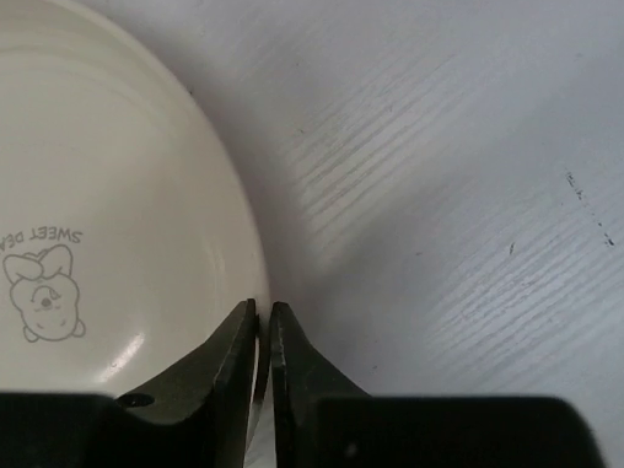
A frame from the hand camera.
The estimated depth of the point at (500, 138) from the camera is 14.2cm.
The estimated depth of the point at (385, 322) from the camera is 15.4cm.
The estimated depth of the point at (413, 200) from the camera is 14.9cm.
